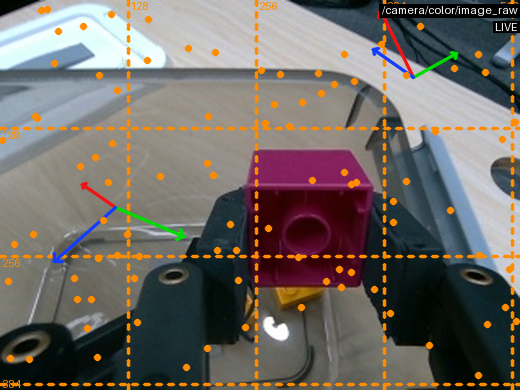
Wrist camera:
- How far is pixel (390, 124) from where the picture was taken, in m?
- Around 0.163 meters
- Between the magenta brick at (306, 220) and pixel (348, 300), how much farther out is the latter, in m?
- Around 0.149 meters
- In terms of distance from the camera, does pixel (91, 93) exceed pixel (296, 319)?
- No
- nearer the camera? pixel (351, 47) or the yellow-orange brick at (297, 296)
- The yellow-orange brick at (297, 296)
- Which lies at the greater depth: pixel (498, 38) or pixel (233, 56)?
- Pixel (498, 38)
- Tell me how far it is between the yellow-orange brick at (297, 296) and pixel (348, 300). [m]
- Around 0.042 meters
